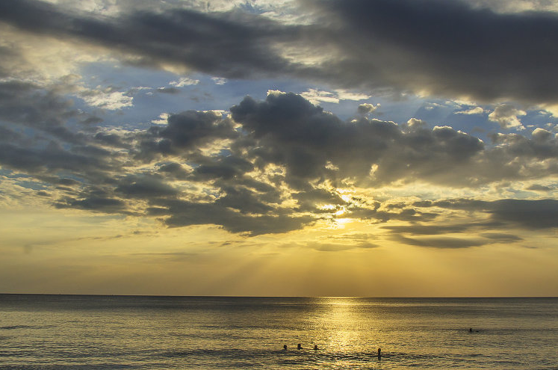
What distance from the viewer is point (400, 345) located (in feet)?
184

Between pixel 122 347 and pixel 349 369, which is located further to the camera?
pixel 122 347

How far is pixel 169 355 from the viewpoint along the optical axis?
146 feet

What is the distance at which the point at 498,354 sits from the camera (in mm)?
44521

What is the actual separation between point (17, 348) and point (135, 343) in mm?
11519

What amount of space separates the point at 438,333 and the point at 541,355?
28754 mm

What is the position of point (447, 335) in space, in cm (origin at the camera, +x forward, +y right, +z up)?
(6742, 2524, -2282)

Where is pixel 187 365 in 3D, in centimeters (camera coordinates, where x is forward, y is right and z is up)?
(3857, -751, -1501)

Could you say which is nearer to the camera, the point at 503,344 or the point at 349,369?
the point at 349,369

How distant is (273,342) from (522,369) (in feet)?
104

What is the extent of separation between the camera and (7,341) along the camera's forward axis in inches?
2181

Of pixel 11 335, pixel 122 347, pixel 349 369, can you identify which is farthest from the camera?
pixel 11 335

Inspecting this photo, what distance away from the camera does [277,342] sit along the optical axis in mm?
59247

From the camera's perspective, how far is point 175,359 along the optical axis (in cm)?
4189

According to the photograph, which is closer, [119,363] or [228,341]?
[119,363]

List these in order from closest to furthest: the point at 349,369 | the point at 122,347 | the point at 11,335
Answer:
1. the point at 349,369
2. the point at 122,347
3. the point at 11,335

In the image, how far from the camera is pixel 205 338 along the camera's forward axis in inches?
2386

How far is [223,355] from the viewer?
44.9 metres

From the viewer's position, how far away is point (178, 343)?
5520 cm

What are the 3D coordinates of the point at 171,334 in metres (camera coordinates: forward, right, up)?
(66.58, -15.06, -21.40)

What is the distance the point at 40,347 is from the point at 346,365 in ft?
104

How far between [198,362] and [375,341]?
30.1 m

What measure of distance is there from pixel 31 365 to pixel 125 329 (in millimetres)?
37314
